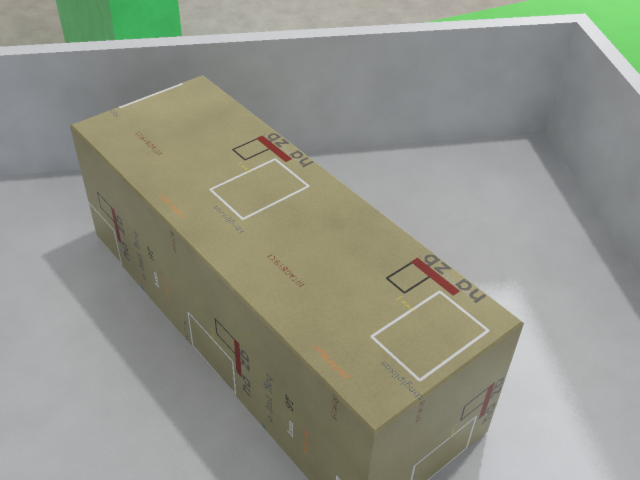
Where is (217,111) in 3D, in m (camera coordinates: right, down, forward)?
(-0.046, -0.058, 0.335)

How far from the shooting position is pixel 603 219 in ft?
1.286

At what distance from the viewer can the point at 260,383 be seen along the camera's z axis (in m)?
0.277

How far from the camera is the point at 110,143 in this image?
0.316 meters

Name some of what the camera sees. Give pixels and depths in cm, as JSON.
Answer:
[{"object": "box", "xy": [295, 287], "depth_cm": 25.9}]

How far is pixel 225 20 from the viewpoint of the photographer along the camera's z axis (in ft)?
7.861

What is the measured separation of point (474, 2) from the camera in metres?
2.538

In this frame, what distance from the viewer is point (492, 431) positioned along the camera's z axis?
299 millimetres

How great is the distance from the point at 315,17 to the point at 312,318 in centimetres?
230.4

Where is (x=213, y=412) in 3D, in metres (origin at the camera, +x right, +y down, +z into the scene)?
(-0.043, 0.070, 0.302)

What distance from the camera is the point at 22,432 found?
0.293 meters

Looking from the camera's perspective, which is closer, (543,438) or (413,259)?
(413,259)

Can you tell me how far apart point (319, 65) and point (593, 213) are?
0.165 meters

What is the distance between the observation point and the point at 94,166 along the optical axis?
0.323 meters

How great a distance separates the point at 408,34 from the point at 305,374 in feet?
0.710

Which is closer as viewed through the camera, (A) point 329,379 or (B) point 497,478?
(A) point 329,379

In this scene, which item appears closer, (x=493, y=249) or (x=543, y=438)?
(x=543, y=438)

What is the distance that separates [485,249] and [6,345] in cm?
22.8
